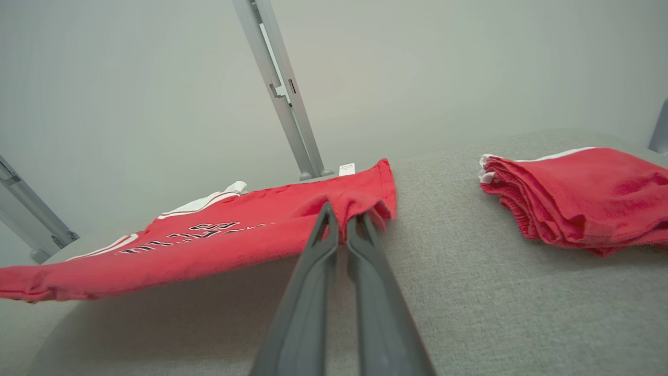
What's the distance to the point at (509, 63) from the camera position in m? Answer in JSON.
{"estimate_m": 0.592}
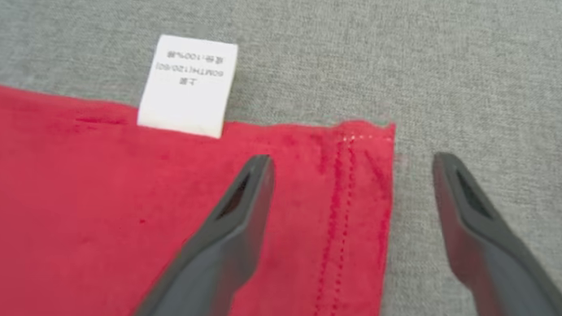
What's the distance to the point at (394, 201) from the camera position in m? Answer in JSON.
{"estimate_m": 0.131}
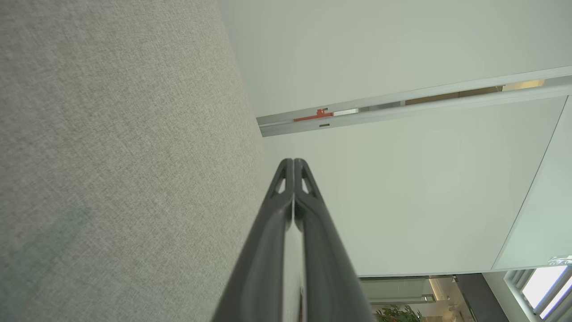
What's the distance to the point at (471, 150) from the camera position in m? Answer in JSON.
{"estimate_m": 0.728}
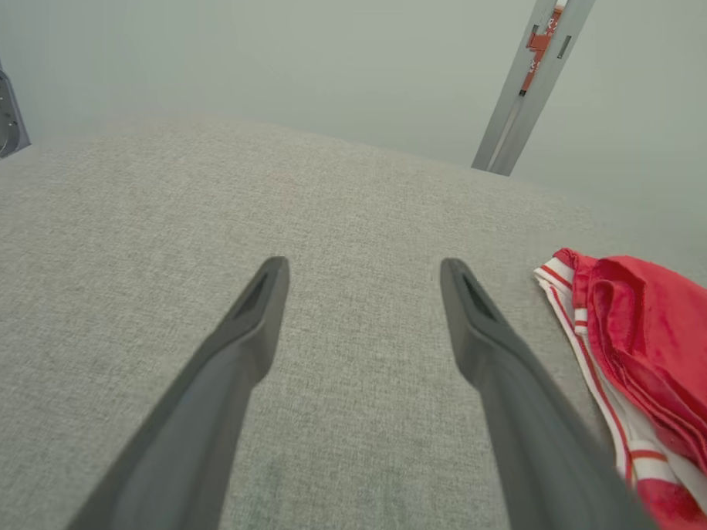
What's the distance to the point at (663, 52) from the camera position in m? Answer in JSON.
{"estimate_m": 0.566}
